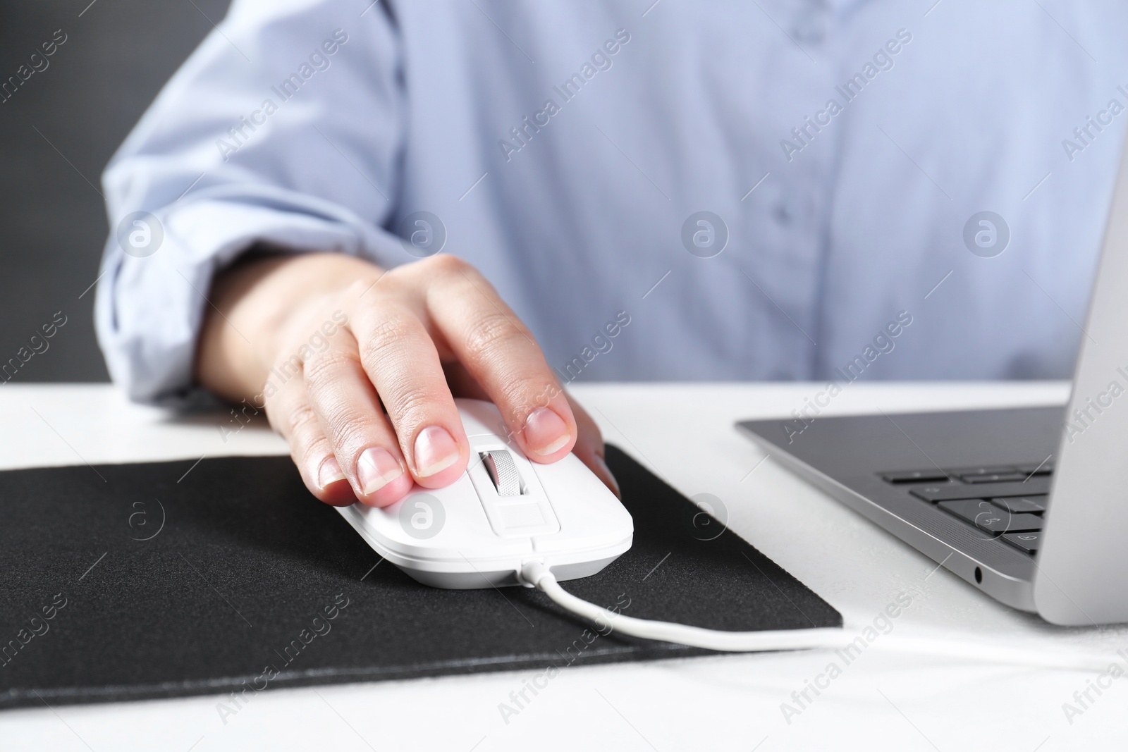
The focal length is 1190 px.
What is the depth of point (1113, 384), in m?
0.224
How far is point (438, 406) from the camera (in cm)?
28.9
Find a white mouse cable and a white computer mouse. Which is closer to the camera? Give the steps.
White mouse cable: at (799, 638), depth ≈ 23.7 cm
White computer mouse: at (500, 516), depth ≈ 26.4 cm
Comparison: 23.7 < 26.4
Closer: white mouse cable
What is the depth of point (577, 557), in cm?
26.0
